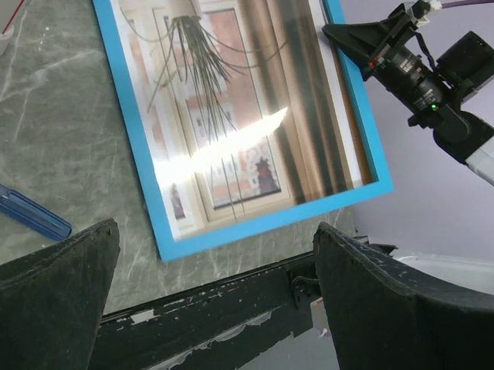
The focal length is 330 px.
Straight-line distance, gripper fingertips to the screwdriver at (8, 202)? Give it in cm. A rough figure will do. Answer: 24cm
